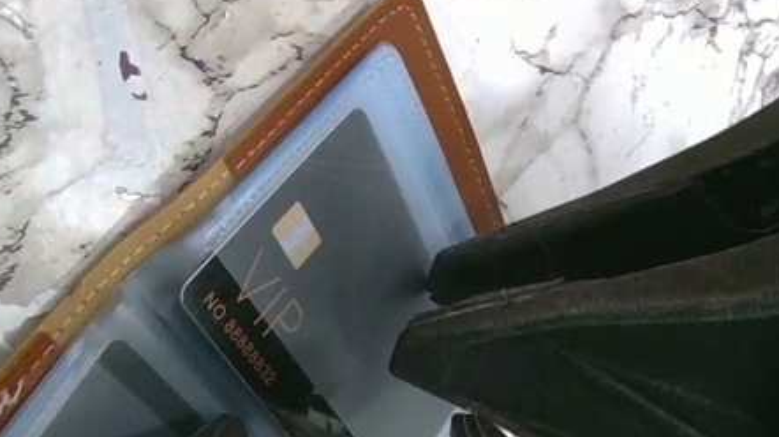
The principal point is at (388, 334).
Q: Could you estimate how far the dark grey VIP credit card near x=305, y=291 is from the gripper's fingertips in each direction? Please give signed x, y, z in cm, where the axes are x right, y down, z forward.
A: (-0.9, -2.8, 0.5)
